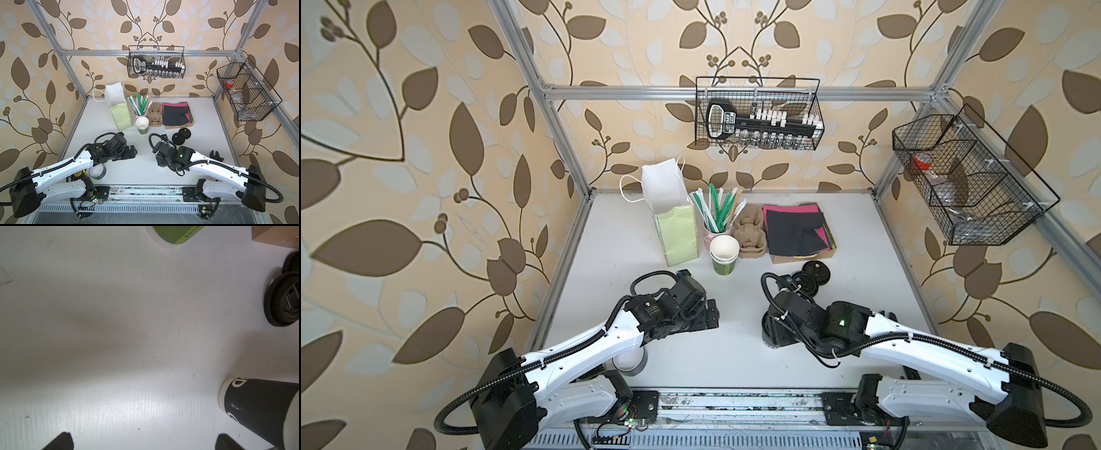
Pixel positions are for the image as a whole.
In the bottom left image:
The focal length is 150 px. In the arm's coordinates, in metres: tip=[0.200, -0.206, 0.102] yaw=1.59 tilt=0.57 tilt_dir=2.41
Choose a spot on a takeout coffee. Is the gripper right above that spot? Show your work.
Takeout coffee: pixel (259, 409)
Spot straight below the gripper: (111, 399)
Error right in the picture ≈ 0.165 m
Error up in the picture ≈ -0.013 m
Picture right, in the arm's axes = (cos(yaw), sin(yaw)) = (cos(1.59), sin(1.59)) = (-0.019, 1.000)
Picture up, in the arm's axes = (-sin(yaw), cos(yaw)) = (-1.000, -0.019)
Move = error right × picture right + error up × picture up = 0.165 × (-0.019, 1.000) + (-0.013) × (-1.000, -0.019) = (0.010, 0.165) m
Target = tip + move = (0.200, -0.206) + (0.010, 0.165) = (0.210, -0.041) m
Distance to move = √(0.010² + 0.165²) = 0.165 m
Lined up (within 0.02 m)? 0.165 ≥ 0.02, so no
